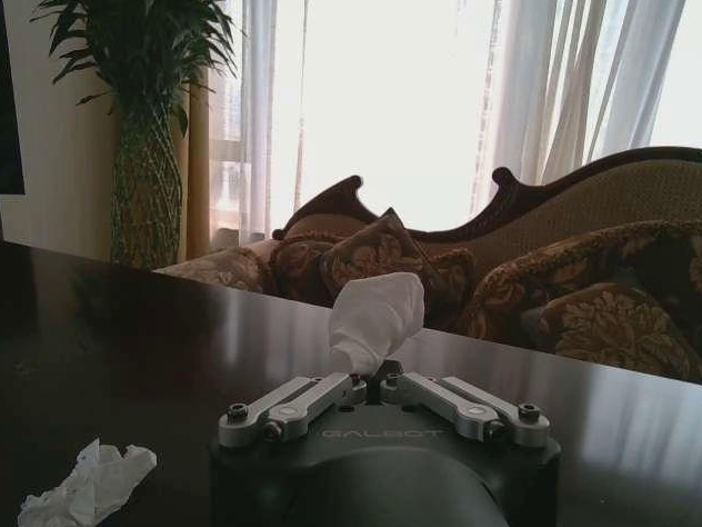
Prompt: Find the distance between the surface at (157, 408) and the camera.
Response: 0.27 m

Prompt: Depth estimate for the surface at (328, 185), please.
Response: 2.38 m

Prompt: Please estimate how far the surface at (58, 244) lies from the surface at (554, 122).
Response: 2.62 m

Prompt: What's the camera depth reading for the surface at (375, 107)?
Response: 2.23 m

